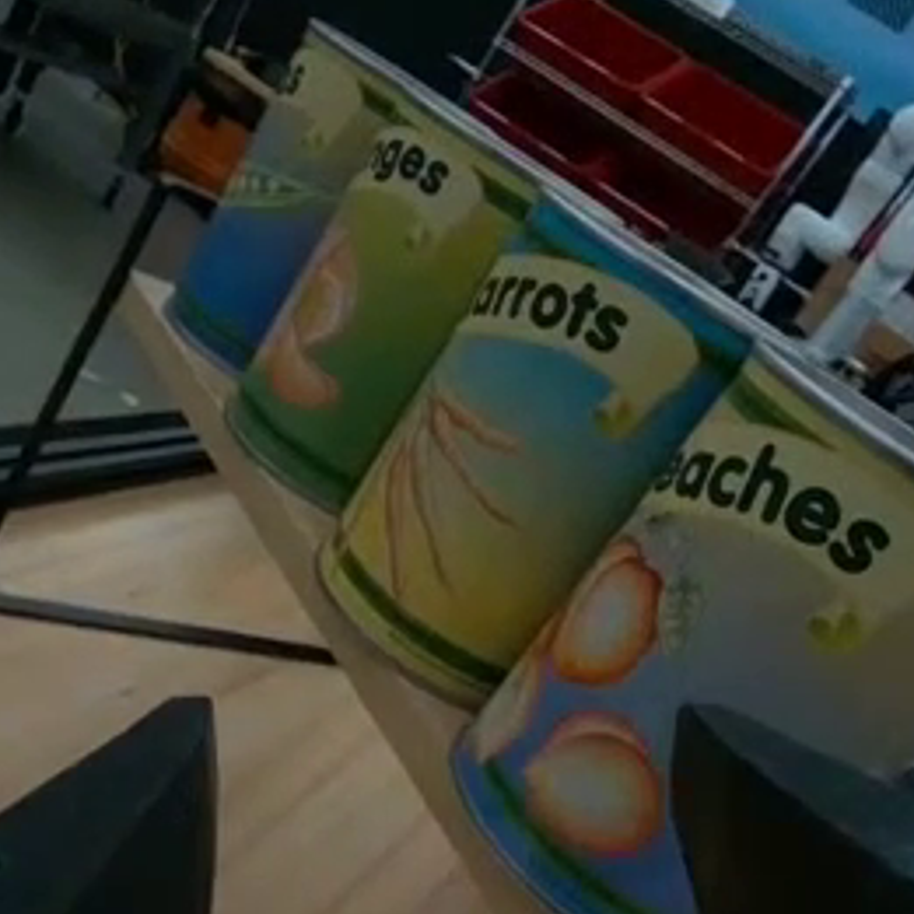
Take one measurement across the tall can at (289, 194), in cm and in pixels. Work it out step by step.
Actual span ≈ 9.8 cm
Edges: (207, 352), (365, 51)
Apparent span = √((365 − 207)² + (352 − 51)²) = 340 px
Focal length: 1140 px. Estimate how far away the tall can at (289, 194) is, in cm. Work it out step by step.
Distance from the camera = focal length × actual span ÷ apparent span = 1140 × 9.8 ÷ 340 = 32.9 cm
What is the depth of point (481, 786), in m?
0.21
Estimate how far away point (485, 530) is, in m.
0.24
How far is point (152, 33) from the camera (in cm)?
353.0
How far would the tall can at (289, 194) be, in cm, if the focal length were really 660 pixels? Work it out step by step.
Distance from the camera = focal length × actual span ÷ apparent span = 660 × 9.8 ÷ 340 = 19.0 cm
